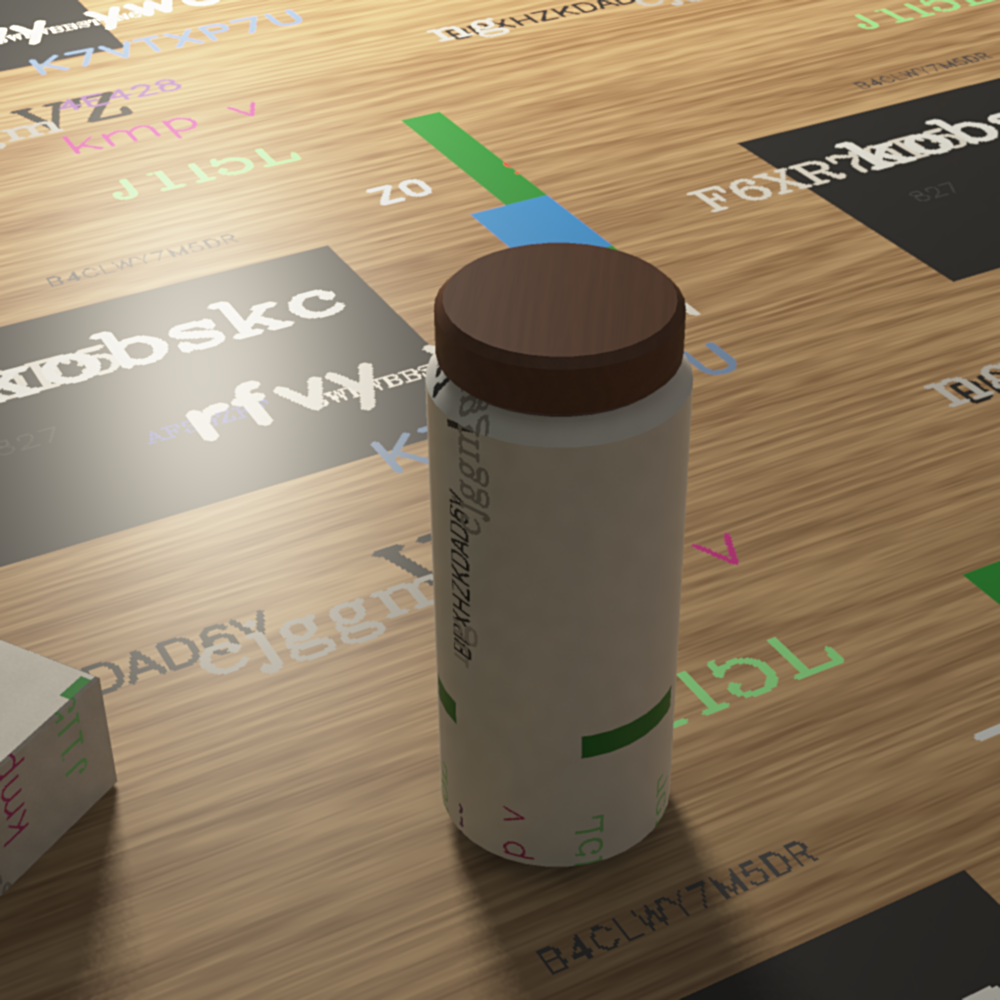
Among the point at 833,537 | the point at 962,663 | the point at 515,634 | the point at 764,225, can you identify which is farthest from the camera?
the point at 764,225

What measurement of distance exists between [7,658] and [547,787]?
0.148 meters

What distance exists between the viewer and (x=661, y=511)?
425 mm

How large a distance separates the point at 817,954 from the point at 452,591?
0.416ft

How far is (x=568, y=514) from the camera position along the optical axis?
41.3 centimetres

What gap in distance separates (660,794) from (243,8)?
24.86 inches

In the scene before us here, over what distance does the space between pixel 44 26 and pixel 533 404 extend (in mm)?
659

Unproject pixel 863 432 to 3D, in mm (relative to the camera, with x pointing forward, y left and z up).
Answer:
(650, -125, 23)

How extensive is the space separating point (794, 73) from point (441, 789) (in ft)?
1.723

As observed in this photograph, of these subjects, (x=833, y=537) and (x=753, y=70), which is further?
(x=753, y=70)

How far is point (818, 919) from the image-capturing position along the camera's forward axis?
46.8cm

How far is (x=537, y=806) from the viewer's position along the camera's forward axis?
1.523 ft

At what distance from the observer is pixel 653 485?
0.418 m

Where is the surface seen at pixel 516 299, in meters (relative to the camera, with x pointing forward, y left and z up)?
(0.416, -0.004, 0.044)

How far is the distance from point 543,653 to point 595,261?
9.1 cm

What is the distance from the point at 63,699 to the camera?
481mm

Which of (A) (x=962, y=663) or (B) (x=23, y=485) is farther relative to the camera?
(B) (x=23, y=485)

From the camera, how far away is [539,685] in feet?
1.450

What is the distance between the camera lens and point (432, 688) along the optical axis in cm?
54.2

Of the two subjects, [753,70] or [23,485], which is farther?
[753,70]

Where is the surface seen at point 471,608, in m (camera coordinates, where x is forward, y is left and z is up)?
(0.438, 0.007, -0.025)

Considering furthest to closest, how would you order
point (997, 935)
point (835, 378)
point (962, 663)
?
point (835, 378)
point (962, 663)
point (997, 935)

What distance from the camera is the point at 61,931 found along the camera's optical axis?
18.41 inches
